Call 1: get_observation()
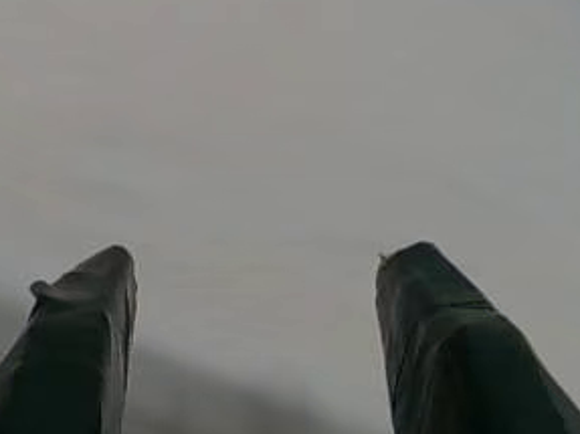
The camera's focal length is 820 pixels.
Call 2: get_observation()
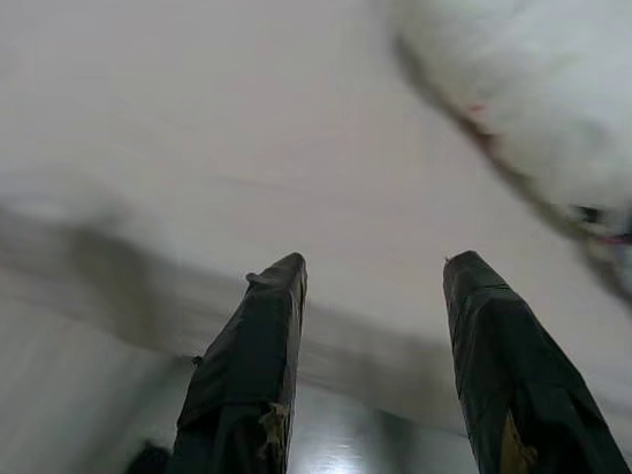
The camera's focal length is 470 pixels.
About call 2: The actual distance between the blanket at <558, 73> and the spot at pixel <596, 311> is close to 0.135 m.
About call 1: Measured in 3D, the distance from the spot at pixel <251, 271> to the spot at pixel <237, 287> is 0.008 m.
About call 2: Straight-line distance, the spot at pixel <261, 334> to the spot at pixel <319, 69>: 0.317 m.
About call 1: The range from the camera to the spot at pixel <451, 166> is 0.325 m.
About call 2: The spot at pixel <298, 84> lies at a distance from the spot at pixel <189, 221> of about 0.132 m.
